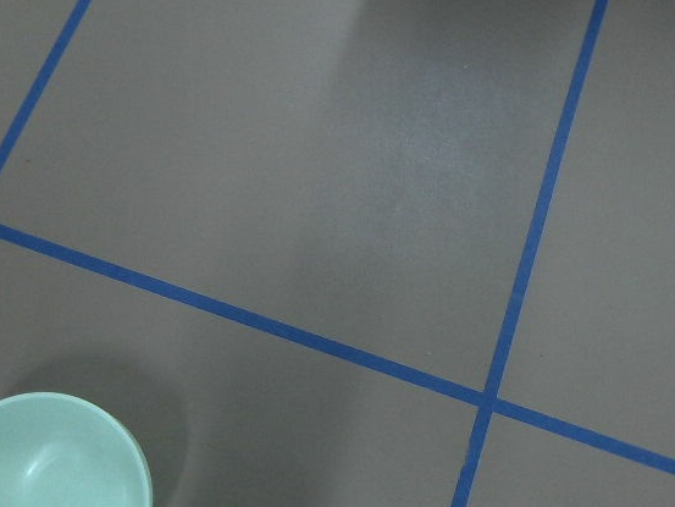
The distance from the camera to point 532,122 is 45 cm.
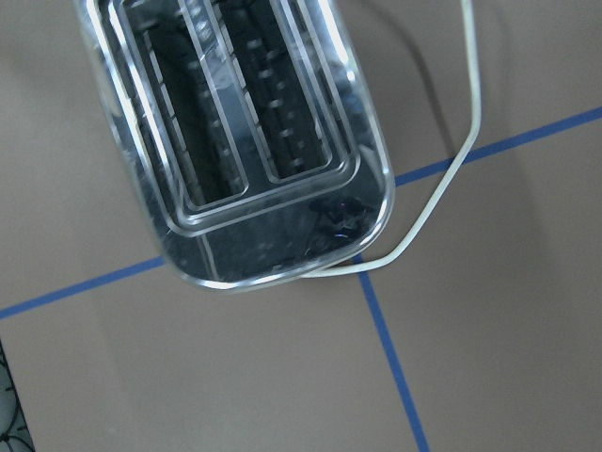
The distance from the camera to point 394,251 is 42 cm.
